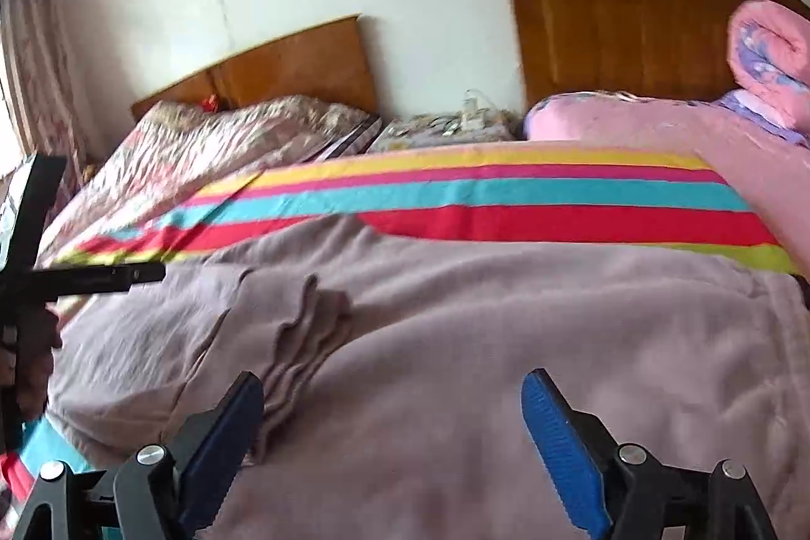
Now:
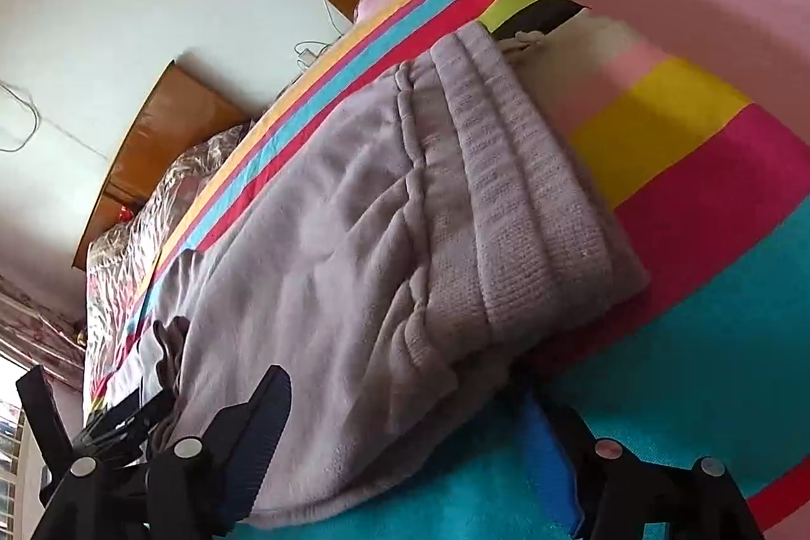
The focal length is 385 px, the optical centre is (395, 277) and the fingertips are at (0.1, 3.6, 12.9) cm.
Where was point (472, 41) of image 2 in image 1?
[796, 298]
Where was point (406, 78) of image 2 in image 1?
[753, 289]
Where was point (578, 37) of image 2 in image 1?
out of view
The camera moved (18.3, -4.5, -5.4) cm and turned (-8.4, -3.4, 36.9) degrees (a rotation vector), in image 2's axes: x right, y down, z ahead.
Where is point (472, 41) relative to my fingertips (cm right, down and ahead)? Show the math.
Match in image 1: (796, 298)
Lens distortion: too large to triangulate
Depth ≈ 19.0 cm
Right of the camera ≈ 4.4 cm
Down from the camera ≈ -13.7 cm
From the fingertips = (right, down, depth) − fingertips = (4.4, -13.7, 19.0) − (0.1, 3.6, 12.9) = (4.3, -17.3, 6.1) cm
Between the fingers? no
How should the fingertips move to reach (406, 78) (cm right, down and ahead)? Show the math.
Match in image 1: (753, 289)
Lens distortion: too large to triangulate
Depth ≈ 20.5 cm
Right of the camera ≈ 0.6 cm
Down from the camera ≈ -11.7 cm
From the fingertips = (right, down, depth) − fingertips = (0.6, -11.7, 20.5) − (0.1, 3.6, 12.9) = (0.5, -15.3, 7.6) cm
Between the fingers? no
